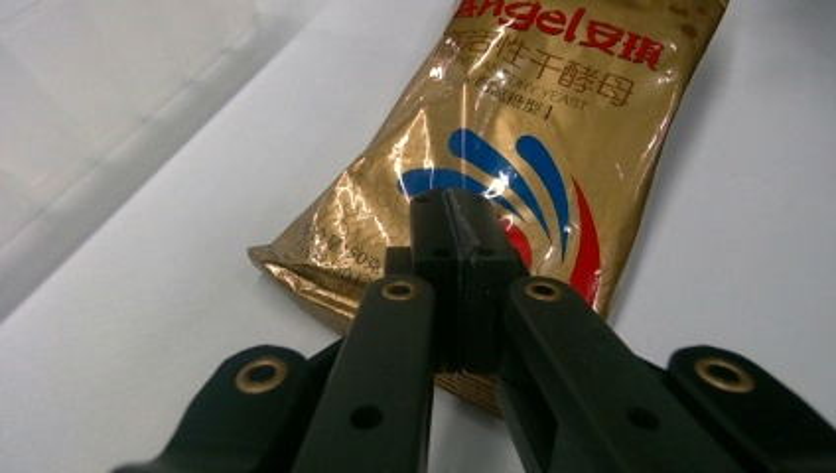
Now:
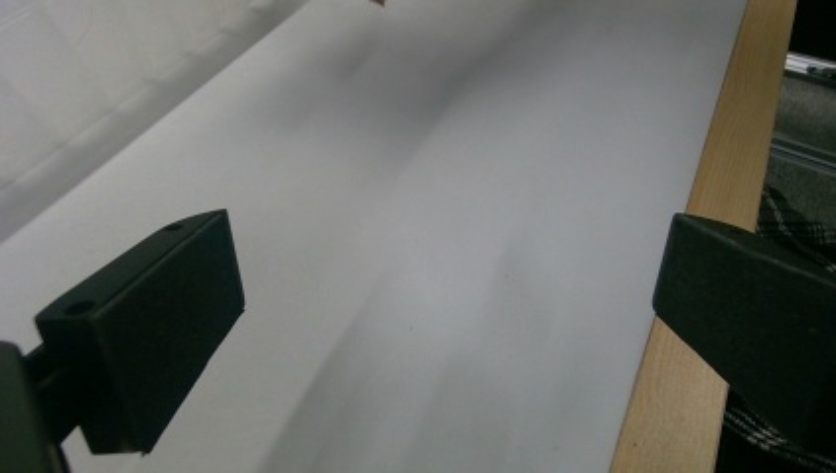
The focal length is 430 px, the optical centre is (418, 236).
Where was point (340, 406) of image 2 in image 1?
out of view
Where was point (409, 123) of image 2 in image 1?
hidden
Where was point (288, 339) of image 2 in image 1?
out of view
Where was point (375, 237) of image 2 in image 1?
hidden
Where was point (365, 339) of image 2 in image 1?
out of view
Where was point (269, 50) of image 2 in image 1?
[249, 106]
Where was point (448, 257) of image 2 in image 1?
hidden
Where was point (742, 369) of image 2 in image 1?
on the gripper
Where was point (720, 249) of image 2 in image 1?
on the gripper
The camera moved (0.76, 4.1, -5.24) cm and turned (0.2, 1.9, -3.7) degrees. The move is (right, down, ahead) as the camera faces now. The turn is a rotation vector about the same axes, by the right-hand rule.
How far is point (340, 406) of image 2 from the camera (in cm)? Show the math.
Match in image 1: out of view, so can't triangulate
Estimated depth ≈ 12.6 cm
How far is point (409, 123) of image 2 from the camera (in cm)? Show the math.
Match in image 1: hidden, so can't triangulate
Estimated depth ≈ 19.5 cm
